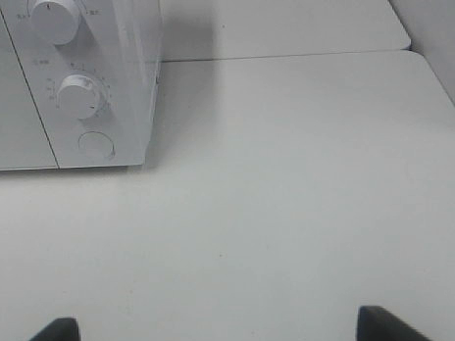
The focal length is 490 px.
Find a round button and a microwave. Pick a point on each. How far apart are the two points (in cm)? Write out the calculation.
Round button: at (56, 19), depth ≈ 39.3 cm
Microwave: at (12, 83), depth ≈ 44.9 cm
Offset in the image plane ≈ 6.8 cm
Depth offset = 44.9 - 39.3 = 5.6 cm
Straight-line distance = √(offset in the image plane² + depth offset²) = √(6.8² + 5.6²) = 8.8 cm
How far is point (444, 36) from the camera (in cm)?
61.4
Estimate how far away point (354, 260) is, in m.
0.447
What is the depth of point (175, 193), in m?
0.514
